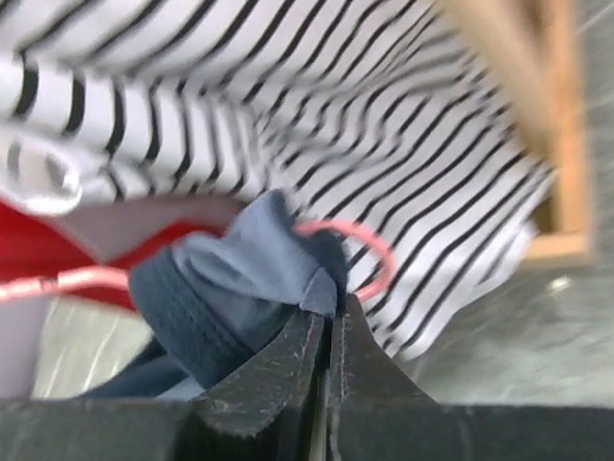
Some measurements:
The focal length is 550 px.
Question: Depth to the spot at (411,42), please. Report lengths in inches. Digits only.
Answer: 16.9

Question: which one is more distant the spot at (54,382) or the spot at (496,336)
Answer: spot at (54,382)

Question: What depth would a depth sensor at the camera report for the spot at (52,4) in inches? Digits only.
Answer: 8.0

